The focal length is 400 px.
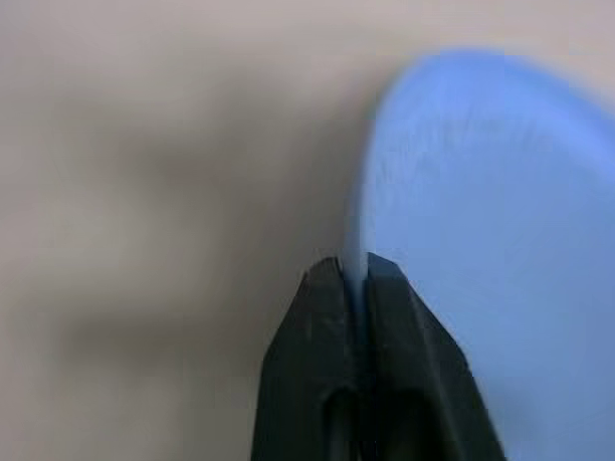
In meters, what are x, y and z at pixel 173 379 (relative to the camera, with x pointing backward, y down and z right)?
(-0.098, 0.037, -0.033)

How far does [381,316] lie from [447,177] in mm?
87

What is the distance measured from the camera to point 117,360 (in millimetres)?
98

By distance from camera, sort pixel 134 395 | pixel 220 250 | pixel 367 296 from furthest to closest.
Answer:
1. pixel 220 250
2. pixel 134 395
3. pixel 367 296

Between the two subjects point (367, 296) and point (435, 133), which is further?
point (435, 133)

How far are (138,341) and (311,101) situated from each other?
102 millimetres

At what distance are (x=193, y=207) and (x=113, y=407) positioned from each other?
0.193ft

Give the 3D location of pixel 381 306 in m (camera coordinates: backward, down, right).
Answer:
(-0.070, 0.014, 0.013)

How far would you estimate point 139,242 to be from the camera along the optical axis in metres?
0.114

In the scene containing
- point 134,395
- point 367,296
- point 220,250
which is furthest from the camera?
point 220,250

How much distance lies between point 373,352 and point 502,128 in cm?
13.7

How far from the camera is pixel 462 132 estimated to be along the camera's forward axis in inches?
5.97

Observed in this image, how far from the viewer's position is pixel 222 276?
4.57 inches

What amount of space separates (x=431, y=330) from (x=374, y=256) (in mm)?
23

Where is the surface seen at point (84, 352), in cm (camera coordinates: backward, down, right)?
(-9.7, 3.0, -5.5)

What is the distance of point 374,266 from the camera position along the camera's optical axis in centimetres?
8.1

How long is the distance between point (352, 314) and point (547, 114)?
16.1cm

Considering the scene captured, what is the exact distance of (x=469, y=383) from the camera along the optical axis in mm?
61

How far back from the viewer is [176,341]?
0.338ft

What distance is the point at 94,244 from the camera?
11.0 cm

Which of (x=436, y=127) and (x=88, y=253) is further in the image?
(x=436, y=127)

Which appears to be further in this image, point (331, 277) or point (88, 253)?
point (88, 253)

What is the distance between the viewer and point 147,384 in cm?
9.7
